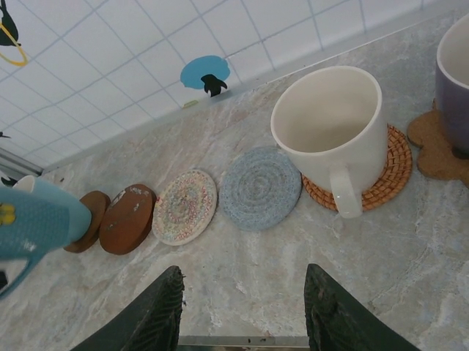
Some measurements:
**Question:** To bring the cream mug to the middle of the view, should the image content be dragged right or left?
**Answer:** left

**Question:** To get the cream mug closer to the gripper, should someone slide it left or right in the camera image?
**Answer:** left

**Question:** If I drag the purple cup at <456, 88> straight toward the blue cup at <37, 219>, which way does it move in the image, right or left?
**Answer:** left

